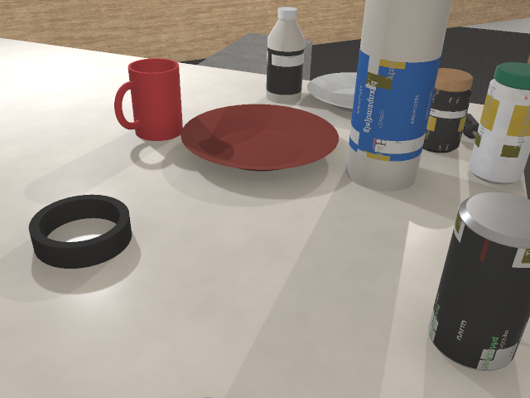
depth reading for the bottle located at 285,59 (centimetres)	81.9
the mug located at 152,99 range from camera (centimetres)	69.2
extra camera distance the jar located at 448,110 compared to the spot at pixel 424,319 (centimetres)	23.7
